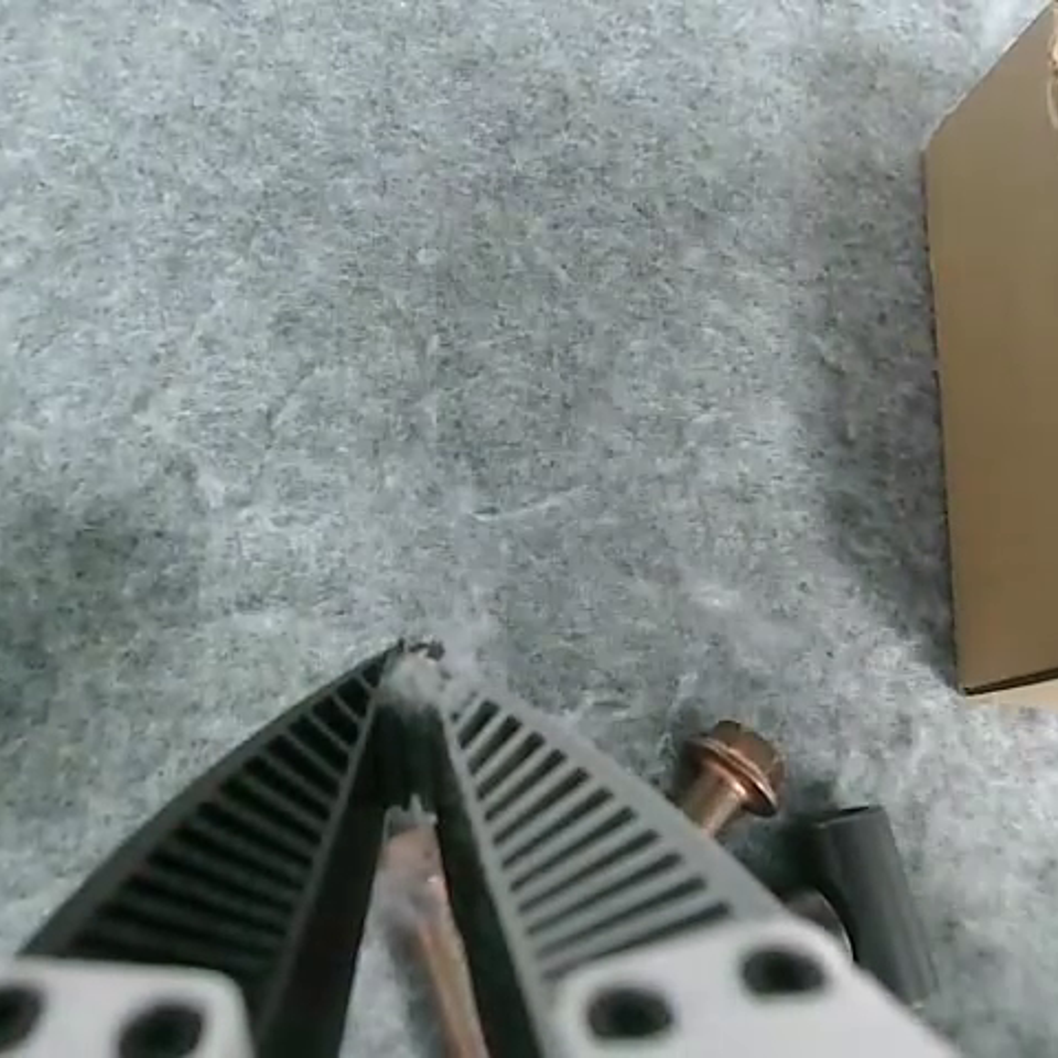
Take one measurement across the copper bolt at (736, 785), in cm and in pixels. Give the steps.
True span: about 1.8 cm
Edge pixels: (692, 741), (766, 816)
Apparent span = sqrt((766 - 692)^2 + (816 - 741)^2) = 105 px
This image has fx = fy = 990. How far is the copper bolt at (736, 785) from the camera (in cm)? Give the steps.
Distance = focal length * true span / apparent span = 990 * 1.8 / 105 = 17.0 cm
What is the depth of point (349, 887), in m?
0.102
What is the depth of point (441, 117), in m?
0.235
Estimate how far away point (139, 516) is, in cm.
18.6
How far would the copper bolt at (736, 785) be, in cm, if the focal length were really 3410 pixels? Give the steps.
Distance = focal length * true span / apparent span = 3410 * 1.8 / 105 = 58.5 cm
